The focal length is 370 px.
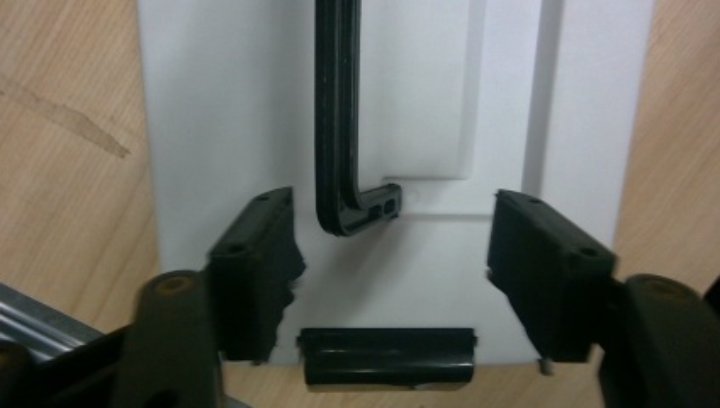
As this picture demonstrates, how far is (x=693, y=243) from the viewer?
0.168 m

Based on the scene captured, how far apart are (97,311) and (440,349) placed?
15.2cm

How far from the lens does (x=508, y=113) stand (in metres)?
0.133

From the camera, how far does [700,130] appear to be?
158 millimetres

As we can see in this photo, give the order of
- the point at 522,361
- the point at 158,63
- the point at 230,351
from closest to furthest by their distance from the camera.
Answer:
the point at 230,351
the point at 158,63
the point at 522,361

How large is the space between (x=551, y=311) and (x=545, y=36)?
98mm

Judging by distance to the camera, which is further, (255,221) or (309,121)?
(309,121)

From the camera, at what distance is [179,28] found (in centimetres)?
12.5

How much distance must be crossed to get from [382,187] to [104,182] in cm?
11.9

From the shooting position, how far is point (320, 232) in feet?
0.458

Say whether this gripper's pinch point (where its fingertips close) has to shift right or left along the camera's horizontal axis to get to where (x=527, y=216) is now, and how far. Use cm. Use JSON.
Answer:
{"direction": "right", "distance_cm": 3.0}

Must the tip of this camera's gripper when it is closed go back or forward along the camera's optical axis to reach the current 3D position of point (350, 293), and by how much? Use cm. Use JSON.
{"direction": "forward", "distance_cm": 3.1}

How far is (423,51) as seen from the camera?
0.128m

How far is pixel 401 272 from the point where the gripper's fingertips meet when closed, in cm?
3.5

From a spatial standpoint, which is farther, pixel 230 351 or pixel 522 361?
pixel 522 361

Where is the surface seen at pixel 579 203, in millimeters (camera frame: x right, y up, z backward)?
(82, 0, -137)

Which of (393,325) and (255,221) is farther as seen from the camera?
(393,325)

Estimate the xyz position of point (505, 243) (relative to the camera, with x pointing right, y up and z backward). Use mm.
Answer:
(38, -10, -96)

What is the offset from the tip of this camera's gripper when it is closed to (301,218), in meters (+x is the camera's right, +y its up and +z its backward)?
(-0.032, 0.002, -0.025)

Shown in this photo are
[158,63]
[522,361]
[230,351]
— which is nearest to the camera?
[230,351]

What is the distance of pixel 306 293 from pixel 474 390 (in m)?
0.099

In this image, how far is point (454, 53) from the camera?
0.420ft

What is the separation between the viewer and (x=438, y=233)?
0.140 metres

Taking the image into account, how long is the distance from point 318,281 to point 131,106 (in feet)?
0.341

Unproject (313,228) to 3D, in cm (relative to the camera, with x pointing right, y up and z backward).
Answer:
(-1.8, -0.9, -13.9)

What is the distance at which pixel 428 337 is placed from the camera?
0.473 feet

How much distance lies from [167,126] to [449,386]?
14.6cm
